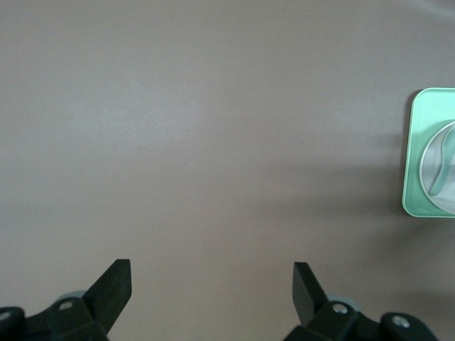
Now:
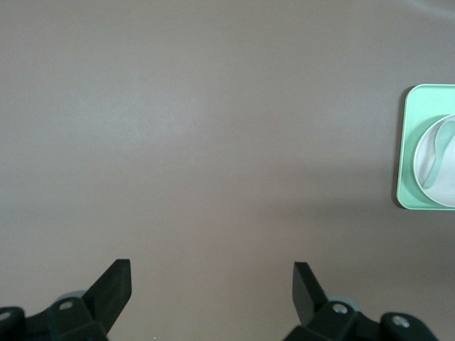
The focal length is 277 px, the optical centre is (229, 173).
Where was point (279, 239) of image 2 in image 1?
[280, 247]
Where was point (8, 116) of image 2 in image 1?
[1, 120]
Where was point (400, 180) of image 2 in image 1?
[406, 187]
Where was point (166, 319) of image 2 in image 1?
[164, 327]
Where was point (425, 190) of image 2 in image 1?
[431, 197]
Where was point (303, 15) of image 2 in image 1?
[307, 15]
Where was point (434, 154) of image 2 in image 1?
[441, 160]
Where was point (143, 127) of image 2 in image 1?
[141, 131]
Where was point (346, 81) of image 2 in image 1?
[351, 84]
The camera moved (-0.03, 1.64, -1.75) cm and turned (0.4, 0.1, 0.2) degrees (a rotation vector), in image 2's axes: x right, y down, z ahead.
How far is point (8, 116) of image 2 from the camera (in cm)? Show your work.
In image 1: (1, 120)
Lens distortion: small
With the camera's turn undone = (1, 120) rotated by (-0.4, -0.1, -0.2) degrees = (0, 123)
Parallax in x = 0 - 8 = -8 px, too small to triangulate
Estimated depth ≈ 58.9 cm
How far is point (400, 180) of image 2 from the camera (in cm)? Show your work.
In image 1: (406, 187)
Lens distortion: small
With the camera's turn undone = (406, 187) rotated by (-0.4, -0.1, -0.2) degrees = (405, 188)
Parallax in y = 188 - 180 = 8 px, too small to triangulate
Estimated depth ≈ 59.5 cm
